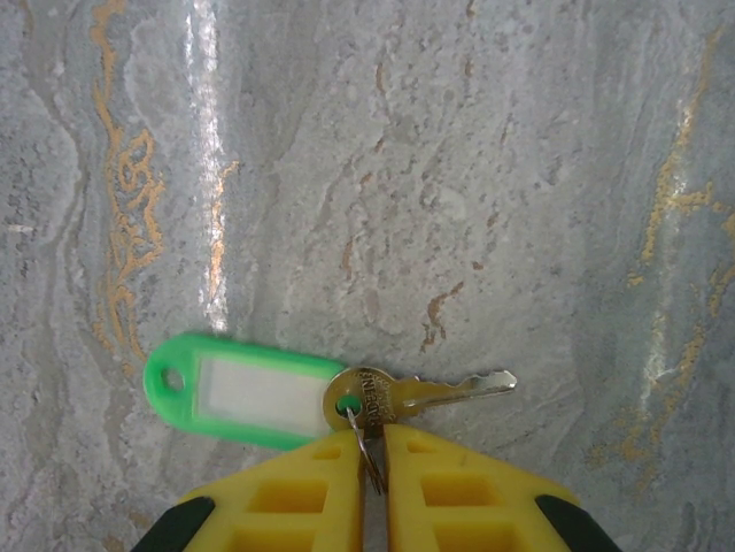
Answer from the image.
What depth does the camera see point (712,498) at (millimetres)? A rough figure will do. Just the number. 93
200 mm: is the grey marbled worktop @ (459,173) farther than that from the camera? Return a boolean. False
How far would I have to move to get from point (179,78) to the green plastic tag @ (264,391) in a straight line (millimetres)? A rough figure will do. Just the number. 66
